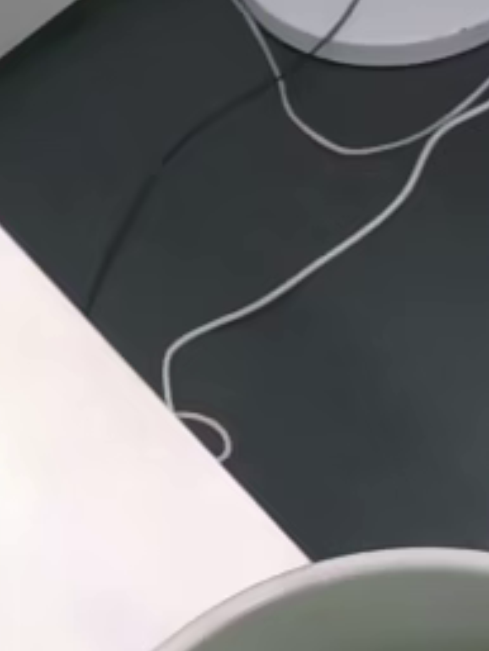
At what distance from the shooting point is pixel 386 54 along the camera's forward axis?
5.479ft

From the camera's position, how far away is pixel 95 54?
1.816 m

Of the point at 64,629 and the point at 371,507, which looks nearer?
the point at 64,629

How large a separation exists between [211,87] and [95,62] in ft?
0.728

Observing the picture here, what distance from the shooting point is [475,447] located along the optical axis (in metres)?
1.301

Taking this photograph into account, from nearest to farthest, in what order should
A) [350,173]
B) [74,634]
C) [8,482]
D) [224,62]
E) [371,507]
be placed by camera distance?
[74,634] → [8,482] → [371,507] → [350,173] → [224,62]

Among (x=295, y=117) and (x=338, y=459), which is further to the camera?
(x=295, y=117)

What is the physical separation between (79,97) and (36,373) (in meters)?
1.244

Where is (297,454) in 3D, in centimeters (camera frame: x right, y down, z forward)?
(7.2, 17.4, 133.6)

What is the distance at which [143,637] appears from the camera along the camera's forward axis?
500mm

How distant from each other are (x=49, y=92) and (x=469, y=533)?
41.13 inches

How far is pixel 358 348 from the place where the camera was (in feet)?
4.631

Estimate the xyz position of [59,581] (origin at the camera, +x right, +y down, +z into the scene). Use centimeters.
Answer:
(-10.0, 13.7, 52.5)

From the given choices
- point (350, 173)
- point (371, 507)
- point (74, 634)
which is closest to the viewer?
point (74, 634)

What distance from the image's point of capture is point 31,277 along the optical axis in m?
0.635

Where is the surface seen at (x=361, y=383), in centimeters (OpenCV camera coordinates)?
(16.1, 8.2, 138.0)

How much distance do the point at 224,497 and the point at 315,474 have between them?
2.610 ft

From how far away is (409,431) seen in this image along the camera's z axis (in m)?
1.329

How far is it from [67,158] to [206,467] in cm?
122.6

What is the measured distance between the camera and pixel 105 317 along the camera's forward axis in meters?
1.514

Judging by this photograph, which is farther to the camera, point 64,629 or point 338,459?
point 338,459

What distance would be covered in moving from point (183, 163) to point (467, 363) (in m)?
0.573

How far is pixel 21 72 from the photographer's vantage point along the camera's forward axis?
182.1 cm
